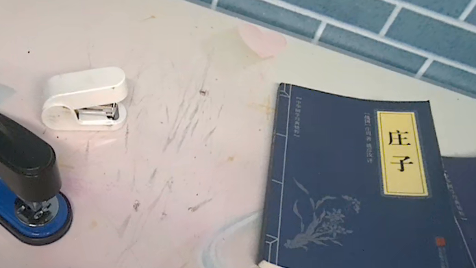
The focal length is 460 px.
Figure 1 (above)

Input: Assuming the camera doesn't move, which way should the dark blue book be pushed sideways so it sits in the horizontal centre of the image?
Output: Left.
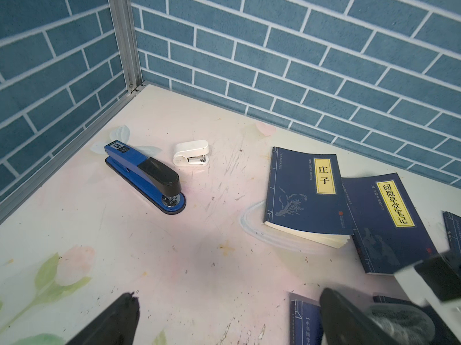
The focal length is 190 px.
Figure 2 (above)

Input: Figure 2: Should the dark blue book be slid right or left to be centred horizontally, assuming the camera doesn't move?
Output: Left.
